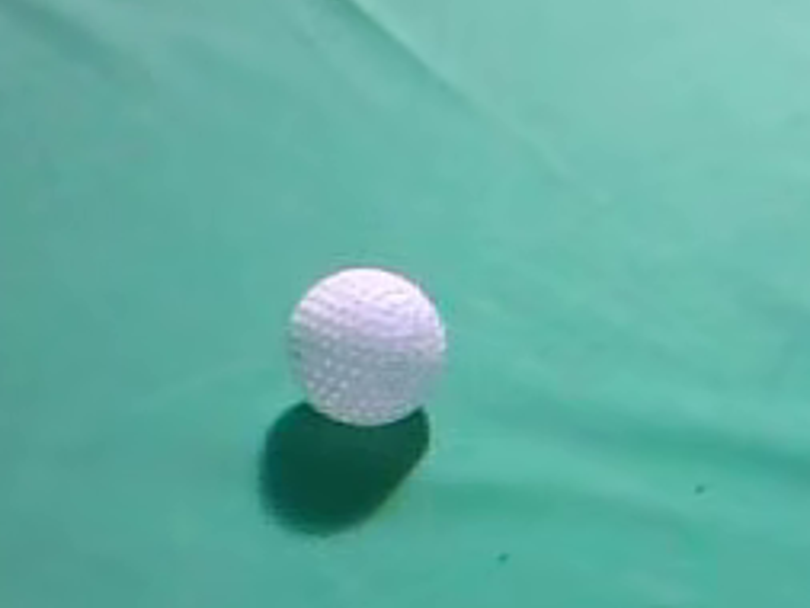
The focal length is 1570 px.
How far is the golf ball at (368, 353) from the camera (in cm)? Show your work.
True size ~ 3.8 cm
Endpoints: (368, 270), (368, 424)
Apparent size = 424 - 270 = 154 px
Distance = focal length * true size / apparent size = 1570 * 3.8 / 154 = 38.7 cm
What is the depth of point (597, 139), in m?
0.492
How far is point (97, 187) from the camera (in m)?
0.479
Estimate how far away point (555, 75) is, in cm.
51.8
